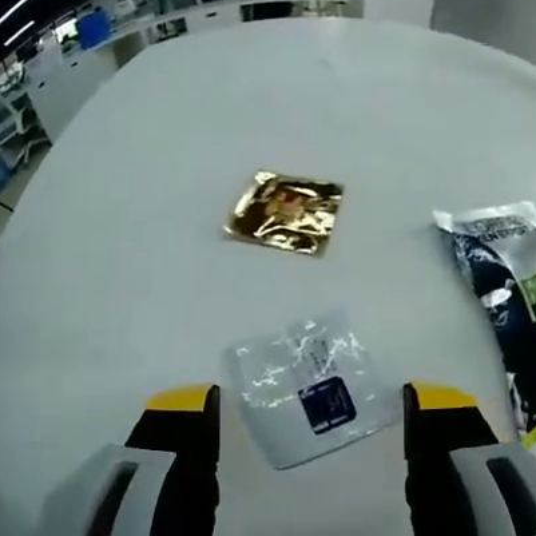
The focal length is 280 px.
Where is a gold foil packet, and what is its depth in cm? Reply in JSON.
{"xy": [285, 211], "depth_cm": 17.7}
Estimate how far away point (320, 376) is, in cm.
12.5
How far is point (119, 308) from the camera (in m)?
0.14
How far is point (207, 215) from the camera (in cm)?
17.8
